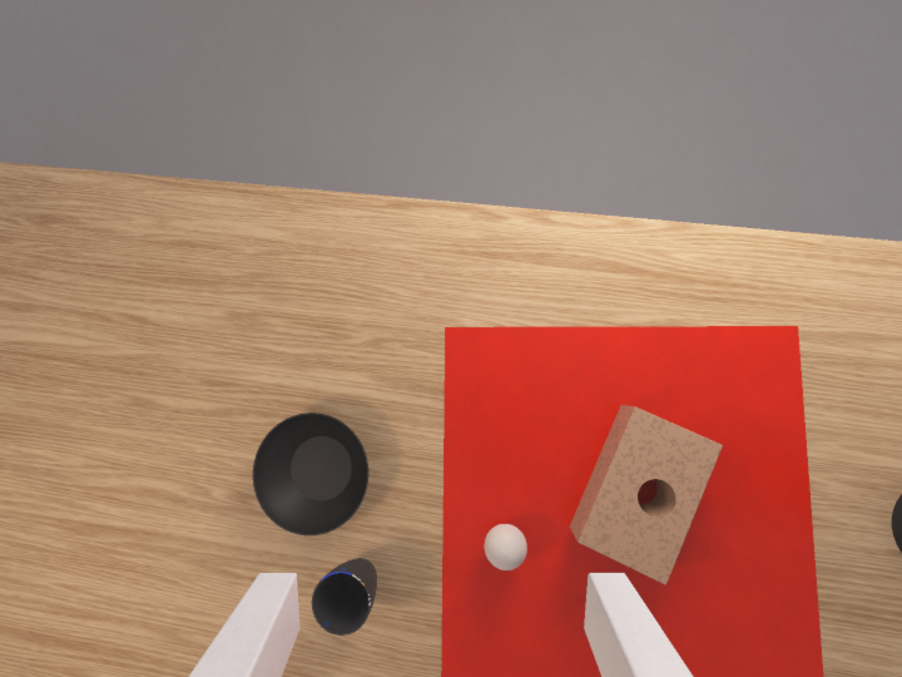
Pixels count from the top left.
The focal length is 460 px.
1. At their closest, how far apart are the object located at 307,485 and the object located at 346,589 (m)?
0.031
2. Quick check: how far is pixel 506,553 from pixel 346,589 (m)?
0.169
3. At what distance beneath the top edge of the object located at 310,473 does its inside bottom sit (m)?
0.029
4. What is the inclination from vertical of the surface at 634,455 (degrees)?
90
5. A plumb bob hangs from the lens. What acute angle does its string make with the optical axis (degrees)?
8
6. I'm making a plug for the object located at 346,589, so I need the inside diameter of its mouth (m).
0.050
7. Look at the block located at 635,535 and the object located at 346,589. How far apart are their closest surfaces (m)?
0.187
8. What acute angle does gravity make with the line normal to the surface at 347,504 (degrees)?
49
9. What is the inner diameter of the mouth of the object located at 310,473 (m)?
0.113
